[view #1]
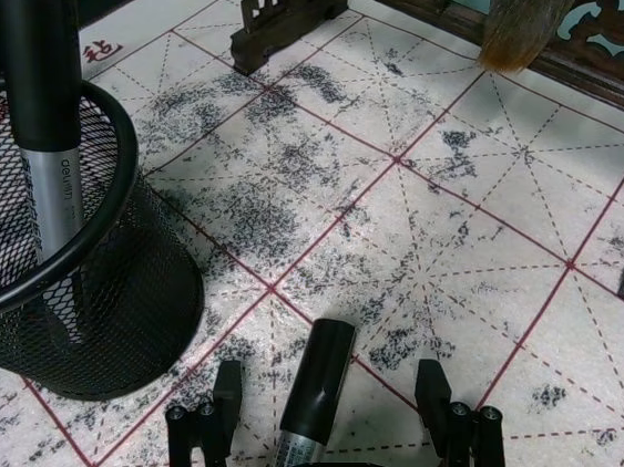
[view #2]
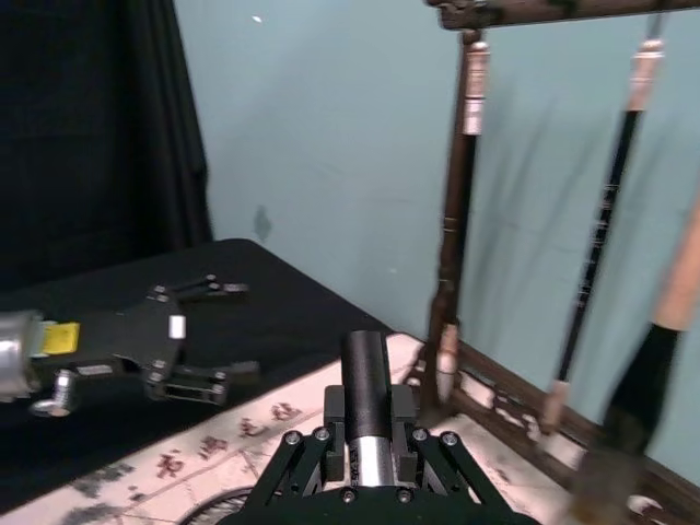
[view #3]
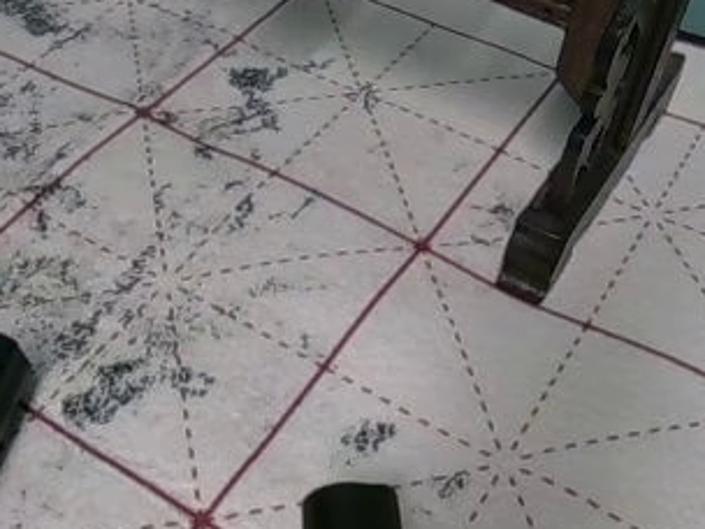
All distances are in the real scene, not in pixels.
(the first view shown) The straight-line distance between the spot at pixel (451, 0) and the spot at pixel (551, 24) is 6.2 cm.
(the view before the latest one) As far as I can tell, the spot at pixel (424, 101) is 42.8 cm from the camera.
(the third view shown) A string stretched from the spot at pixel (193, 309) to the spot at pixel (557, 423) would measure 9.7 cm.
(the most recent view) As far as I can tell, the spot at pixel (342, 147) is 28.5 cm from the camera.
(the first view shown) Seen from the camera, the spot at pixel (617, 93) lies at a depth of 18.7 cm.
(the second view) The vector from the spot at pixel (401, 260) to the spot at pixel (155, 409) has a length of 30.4 cm.
